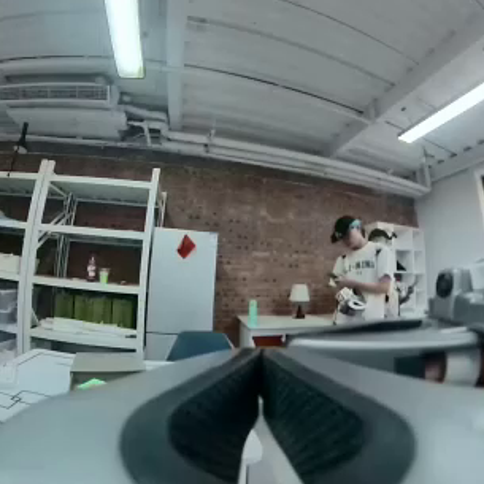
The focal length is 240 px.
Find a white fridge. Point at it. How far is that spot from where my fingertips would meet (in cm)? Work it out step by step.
Where the fingertips would meet: at (266, 341), depth ≈ 11.0 cm
White fridge: at (181, 283), depth ≈ 184.9 cm
Forward = object depth - fingertip depth = 184.9 - 11.0 = 173.9 cm
Right of the fingertips ≈ -55.7 cm
Down from the fingertips ≈ 36.3 cm
Distance = √(forward² + right² + down²) = √(173.9² + (-55.7)² + 36.3²) = 186.2 cm
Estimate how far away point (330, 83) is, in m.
1.972
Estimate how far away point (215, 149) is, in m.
2.493
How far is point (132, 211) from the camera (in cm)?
240.5
